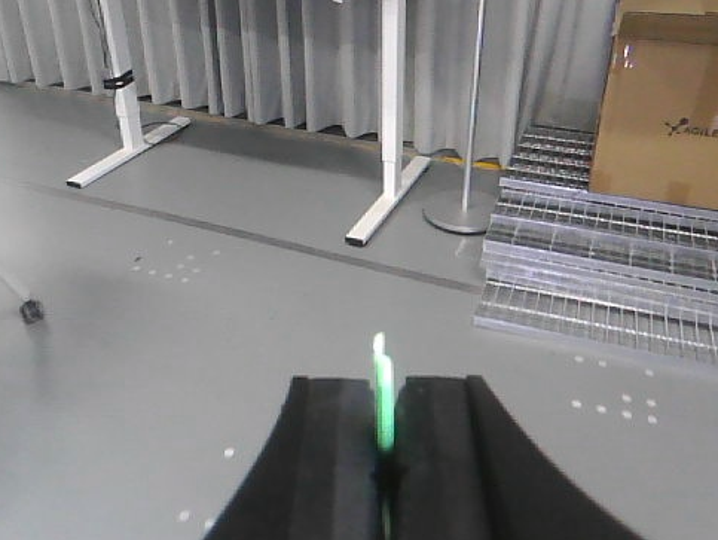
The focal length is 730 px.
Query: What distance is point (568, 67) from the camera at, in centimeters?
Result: 254
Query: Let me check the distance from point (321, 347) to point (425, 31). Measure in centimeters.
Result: 129
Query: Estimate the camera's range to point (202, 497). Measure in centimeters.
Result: 143
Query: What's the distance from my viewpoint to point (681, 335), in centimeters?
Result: 181
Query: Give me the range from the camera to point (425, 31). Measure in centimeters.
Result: 253
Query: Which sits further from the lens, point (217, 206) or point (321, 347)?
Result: point (217, 206)
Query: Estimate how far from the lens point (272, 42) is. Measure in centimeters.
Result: 278
